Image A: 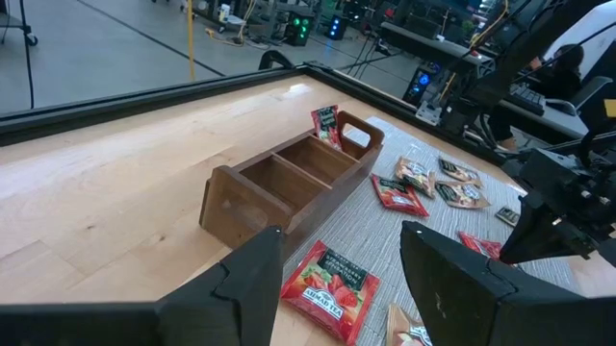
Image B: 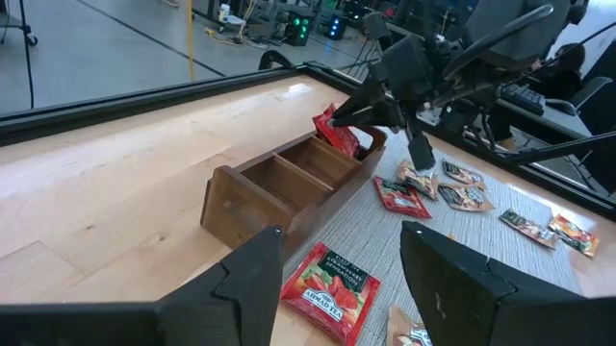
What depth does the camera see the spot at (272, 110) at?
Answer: About 52.5 cm.
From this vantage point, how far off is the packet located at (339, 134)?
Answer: About 37.1 cm.
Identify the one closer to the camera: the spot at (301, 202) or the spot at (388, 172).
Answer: The spot at (301, 202).
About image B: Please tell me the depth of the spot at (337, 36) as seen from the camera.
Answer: About 435.7 cm.
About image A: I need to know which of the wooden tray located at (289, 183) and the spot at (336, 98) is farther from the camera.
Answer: The spot at (336, 98).
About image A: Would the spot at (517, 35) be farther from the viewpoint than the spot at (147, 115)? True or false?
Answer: True.
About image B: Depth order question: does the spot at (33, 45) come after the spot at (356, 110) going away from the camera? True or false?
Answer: True.
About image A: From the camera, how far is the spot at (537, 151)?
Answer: About 31.5 cm.
